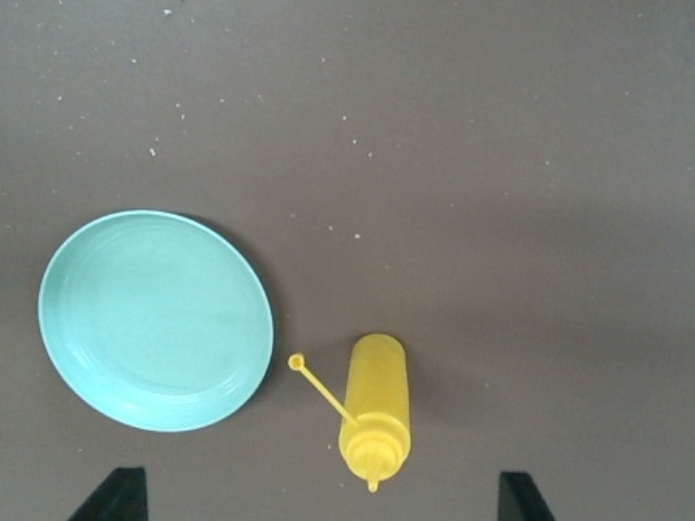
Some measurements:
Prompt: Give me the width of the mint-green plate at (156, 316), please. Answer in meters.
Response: 0.198 meters.

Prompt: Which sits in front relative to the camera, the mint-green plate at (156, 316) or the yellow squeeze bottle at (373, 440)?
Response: The yellow squeeze bottle.

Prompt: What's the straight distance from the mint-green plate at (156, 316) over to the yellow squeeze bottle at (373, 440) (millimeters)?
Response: 238 millimeters.

